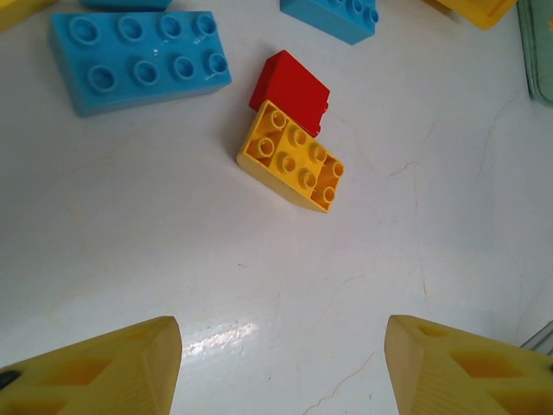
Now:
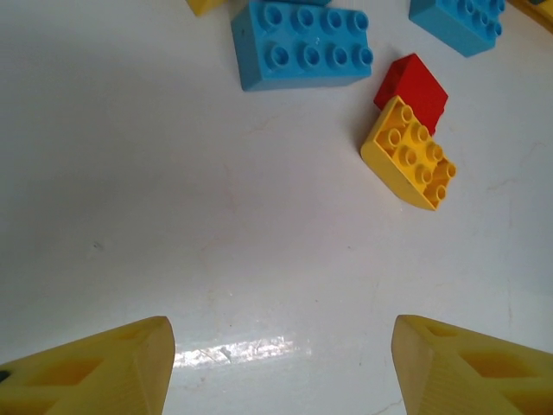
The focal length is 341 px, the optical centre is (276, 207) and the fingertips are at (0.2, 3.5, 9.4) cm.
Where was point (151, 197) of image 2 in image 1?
out of view
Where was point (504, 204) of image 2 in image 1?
[408, 187]
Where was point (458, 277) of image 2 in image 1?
[367, 267]
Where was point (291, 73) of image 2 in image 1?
[125, 95]
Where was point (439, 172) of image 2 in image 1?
[326, 172]
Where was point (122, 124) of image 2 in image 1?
out of view
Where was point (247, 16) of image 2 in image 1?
[54, 34]
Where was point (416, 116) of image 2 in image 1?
[292, 118]
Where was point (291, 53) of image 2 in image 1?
[119, 71]
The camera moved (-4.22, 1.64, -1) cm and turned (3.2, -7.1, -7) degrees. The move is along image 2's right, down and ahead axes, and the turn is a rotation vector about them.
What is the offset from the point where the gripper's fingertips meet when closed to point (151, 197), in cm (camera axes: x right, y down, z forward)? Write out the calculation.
In image 1: out of view, so can't triangulate
Estimated depth: about 13.7 cm
Right of the camera = (x - centre x) * depth / focal length = (151 - 276) * 13.7 / 341 = -5.0 cm
Down from the camera = (y - centre y) * depth / focal length = (197 - 207) * 13.7 / 341 = -0.4 cm
From the fingertips = (right, down, depth) - fingertips = (-5.0, -0.4, 13.7) - (0.2, 3.5, 9.4) = (-5.2, -3.9, 4.3) cm
If I closed now, would that point be between the fingertips? no
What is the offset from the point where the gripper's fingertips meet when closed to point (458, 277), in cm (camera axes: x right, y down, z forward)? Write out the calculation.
In image 1: (367, 267)
Lens distortion: small
Without the rotation = (367, 267) rotated by (-3.2, 7.1, 7) degrees = (406, 304)
Shift in x = 406 - 458 = -52 px
Pixels from centre = 406 - 276 = 130 px
Depth = (focal length * move right - pixels from centre * move ahead) / shift = (341 * (-4.22) - 130 * (-1)) / (-52) = (-1439.02 - (-130)) / (-52) = -1309.02 / (-52) = 25.2 cm
Right of the camera: about 13.6 cm
Down from the camera: about 5.2 cm
From the fingertips = (right, down, depth) - fingertips = (13.6, 5.2, 25.2) - (0.2, 3.5, 9.4) = (13.4, 1.7, 15.8) cm
If I closed now, would that point be between the fingertips? no
